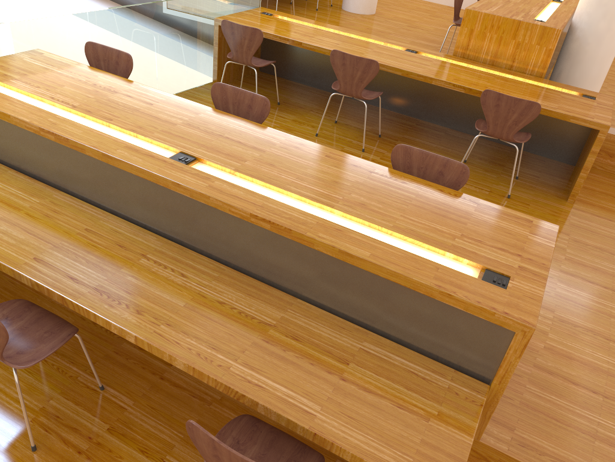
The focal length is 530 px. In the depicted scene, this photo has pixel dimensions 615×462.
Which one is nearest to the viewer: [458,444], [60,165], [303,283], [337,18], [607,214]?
[458,444]

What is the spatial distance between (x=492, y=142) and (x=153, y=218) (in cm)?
327

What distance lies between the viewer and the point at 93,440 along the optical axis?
220cm

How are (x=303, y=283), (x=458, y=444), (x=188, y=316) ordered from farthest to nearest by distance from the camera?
(x=303, y=283) → (x=188, y=316) → (x=458, y=444)

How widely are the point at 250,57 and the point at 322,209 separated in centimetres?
247

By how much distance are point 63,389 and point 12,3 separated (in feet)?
41.0

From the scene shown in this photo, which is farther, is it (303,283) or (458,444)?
(303,283)

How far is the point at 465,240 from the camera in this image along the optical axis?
6.94 ft

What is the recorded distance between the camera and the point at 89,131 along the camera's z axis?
2.49 meters

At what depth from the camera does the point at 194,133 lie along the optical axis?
2618 mm

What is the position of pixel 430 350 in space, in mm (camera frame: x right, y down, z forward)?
(460, 446, 1994)

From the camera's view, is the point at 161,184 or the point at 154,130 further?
the point at 154,130

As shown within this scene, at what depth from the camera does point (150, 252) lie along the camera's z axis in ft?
7.56

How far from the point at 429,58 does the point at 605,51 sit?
1464 millimetres

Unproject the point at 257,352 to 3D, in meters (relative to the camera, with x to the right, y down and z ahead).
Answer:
(-0.18, 0.44, 1.91)

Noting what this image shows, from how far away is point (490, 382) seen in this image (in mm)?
1930

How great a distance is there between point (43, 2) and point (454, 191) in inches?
475

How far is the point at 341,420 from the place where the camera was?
1.71 m

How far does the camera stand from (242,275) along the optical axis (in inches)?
88.8

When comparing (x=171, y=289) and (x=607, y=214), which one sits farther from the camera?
(x=607, y=214)

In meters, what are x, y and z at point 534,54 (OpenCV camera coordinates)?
(1.80, -1.40, 4.23)

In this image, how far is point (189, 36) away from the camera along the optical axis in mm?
4480

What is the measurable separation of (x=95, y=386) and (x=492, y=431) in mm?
1727
